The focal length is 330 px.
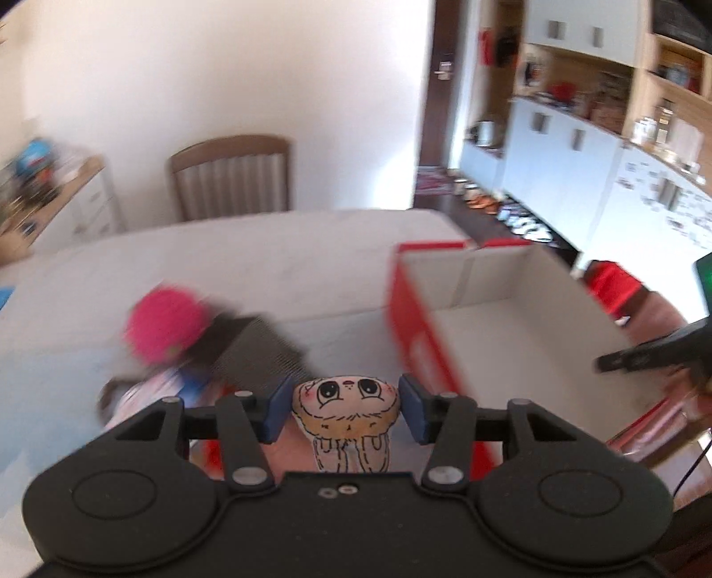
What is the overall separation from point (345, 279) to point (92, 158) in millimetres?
1177

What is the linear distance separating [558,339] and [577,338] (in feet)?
0.11

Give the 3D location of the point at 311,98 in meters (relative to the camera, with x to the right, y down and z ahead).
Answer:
(-0.142, -0.744, 1.043)

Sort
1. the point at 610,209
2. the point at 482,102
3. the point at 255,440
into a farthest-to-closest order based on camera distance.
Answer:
the point at 482,102 > the point at 610,209 > the point at 255,440

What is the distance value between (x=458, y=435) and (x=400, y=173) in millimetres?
1409

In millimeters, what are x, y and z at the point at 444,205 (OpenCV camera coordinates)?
(735, -754, 2439)

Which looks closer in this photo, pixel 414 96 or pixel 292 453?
pixel 292 453

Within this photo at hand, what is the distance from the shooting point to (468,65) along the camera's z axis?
2.20m

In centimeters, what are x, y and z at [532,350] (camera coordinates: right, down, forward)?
(23.7, 6.3, 38.1)

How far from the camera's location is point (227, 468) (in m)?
0.06

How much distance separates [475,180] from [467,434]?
3.04 metres

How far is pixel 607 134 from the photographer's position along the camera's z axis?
126.5cm

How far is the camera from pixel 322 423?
0.12 m

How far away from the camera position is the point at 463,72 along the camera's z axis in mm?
2276

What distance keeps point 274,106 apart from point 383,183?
56.6 centimetres

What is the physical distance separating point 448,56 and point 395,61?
1961mm

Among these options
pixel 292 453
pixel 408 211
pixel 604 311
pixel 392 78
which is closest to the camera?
pixel 292 453

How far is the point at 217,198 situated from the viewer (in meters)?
1.13

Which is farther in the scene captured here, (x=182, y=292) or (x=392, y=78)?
(x=392, y=78)

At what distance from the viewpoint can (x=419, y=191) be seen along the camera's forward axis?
8.504 feet

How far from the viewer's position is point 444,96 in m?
2.56

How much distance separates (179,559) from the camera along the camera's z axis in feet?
0.12

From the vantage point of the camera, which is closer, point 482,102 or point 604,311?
point 604,311
